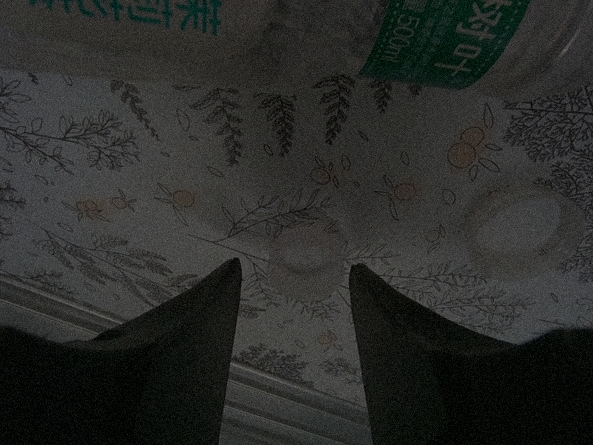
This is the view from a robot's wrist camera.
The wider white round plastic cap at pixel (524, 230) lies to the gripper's right.
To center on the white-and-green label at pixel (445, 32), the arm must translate right.
